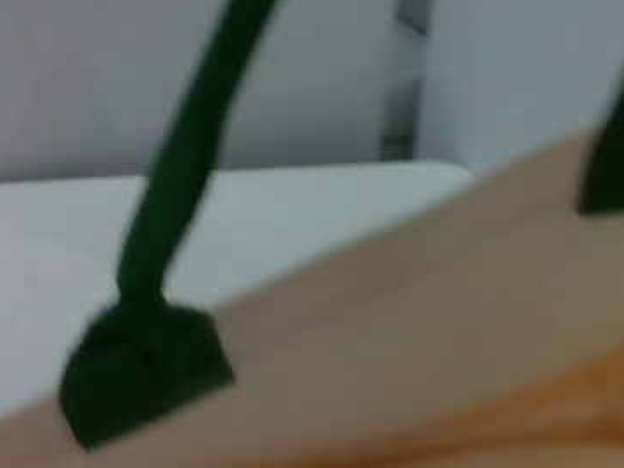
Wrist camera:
> Find the depth of pixel column 498, row 92.
(A) 138.2 centimeters
(B) 80.4 centimeters
(C) 46.7 centimeters
(B) 80.4 centimeters
> Find the depth of pixel column 519, row 37.
(A) 77.1 centimeters
(B) 45.1 centimeters
(C) 26.3 centimeters
(A) 77.1 centimeters
> Find the depth of pixel column 19, row 304.
(A) 61.0 centimeters
(B) 28.8 centimeters
(A) 61.0 centimeters
> Find the depth of pixel column 586, row 18.
(A) 69.6 centimeters
(B) 39.8 centimeters
(A) 69.6 centimeters
> Find the depth of pixel column 560, row 52.
(A) 40.5 centimeters
(B) 72.5 centimeters
(B) 72.5 centimeters
